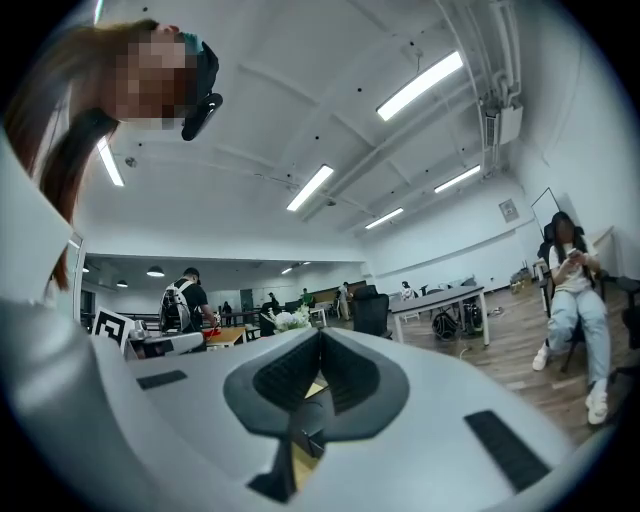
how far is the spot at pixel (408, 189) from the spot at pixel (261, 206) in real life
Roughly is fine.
I get 390 centimetres.

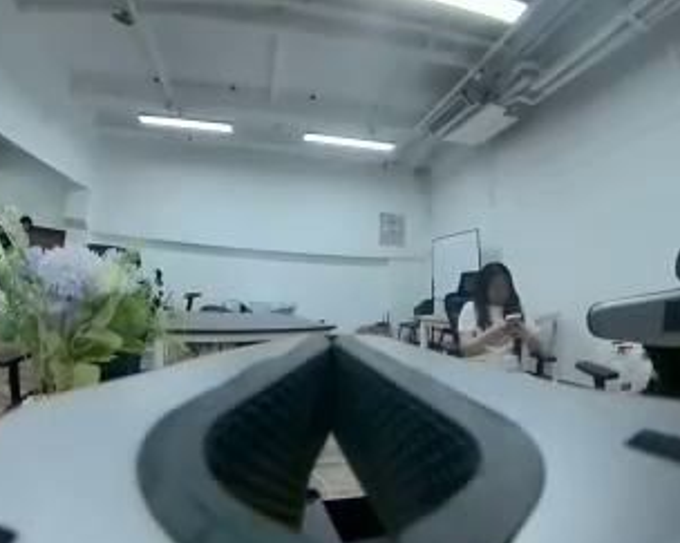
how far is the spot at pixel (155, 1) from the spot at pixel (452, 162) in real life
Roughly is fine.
I get 453 centimetres.

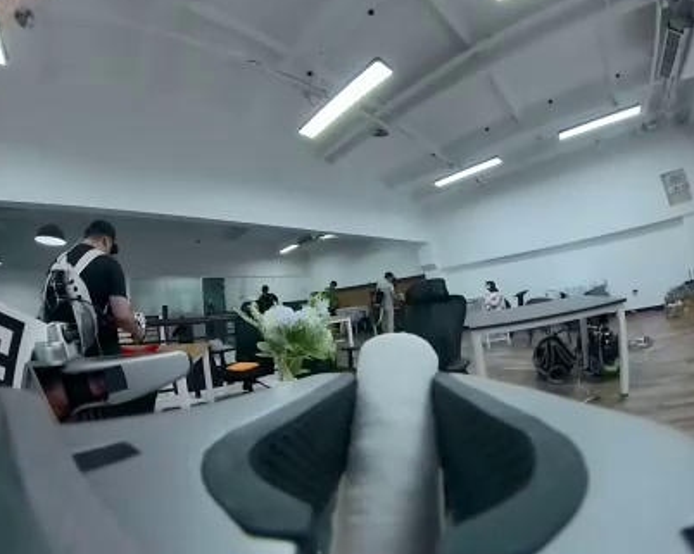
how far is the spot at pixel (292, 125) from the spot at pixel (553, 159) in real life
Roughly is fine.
I get 448 centimetres.

